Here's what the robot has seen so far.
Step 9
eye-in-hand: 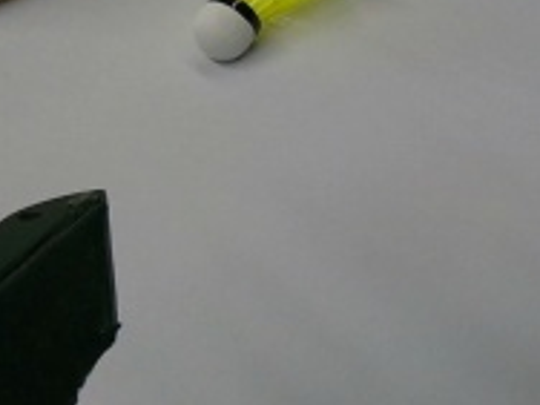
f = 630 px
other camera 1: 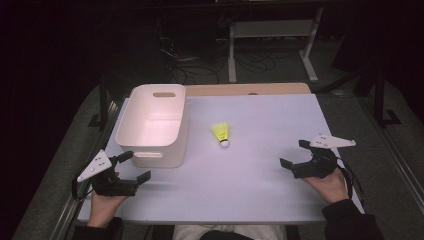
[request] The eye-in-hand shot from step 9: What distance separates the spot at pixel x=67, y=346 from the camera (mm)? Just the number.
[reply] 71
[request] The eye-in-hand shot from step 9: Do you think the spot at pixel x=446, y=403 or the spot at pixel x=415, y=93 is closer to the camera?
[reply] spot at pixel x=446, y=403
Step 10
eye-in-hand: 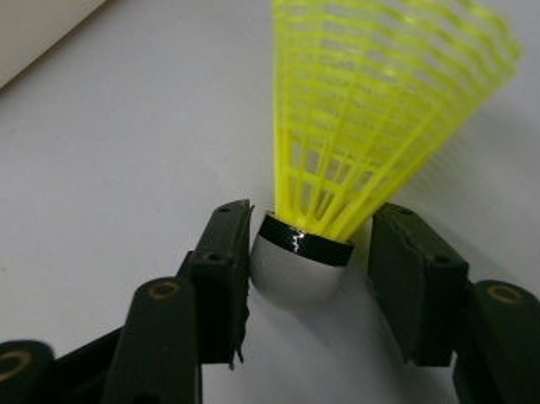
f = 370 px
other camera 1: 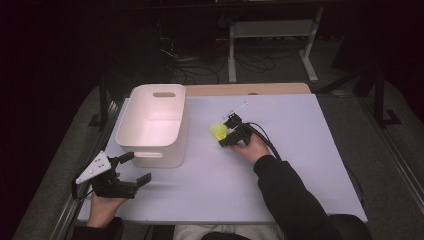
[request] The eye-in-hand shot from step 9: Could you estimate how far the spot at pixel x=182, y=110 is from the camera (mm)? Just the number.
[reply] 271
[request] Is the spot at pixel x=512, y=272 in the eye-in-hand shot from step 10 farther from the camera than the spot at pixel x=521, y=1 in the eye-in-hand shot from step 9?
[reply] no
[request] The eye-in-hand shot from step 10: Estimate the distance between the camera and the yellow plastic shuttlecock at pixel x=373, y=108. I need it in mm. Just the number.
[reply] 72
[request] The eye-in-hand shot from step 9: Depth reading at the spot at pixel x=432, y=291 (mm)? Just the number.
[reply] 186
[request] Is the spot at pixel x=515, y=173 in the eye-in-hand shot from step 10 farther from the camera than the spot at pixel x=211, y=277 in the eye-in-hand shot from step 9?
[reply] no
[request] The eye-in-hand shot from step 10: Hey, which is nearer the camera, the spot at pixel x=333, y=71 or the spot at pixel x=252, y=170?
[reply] spot at pixel x=333, y=71
